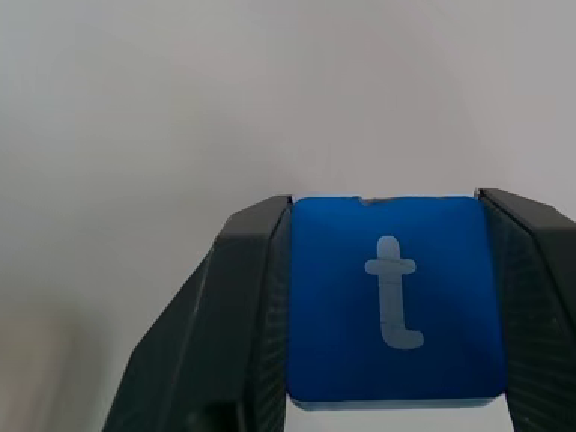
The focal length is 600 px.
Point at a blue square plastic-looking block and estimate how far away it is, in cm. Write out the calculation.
Position in the image: (396, 321)
Edges: (397, 199), (397, 404)
Span in the image = 404 - 199 = 205 px
True span ≈ 3.3 cm
Depth = focal length · true span / span in the image = 600 · 3.3 / 205 = 9.7 cm
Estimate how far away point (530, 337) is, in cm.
7.5
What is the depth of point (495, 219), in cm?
9.4
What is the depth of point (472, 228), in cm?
9.9
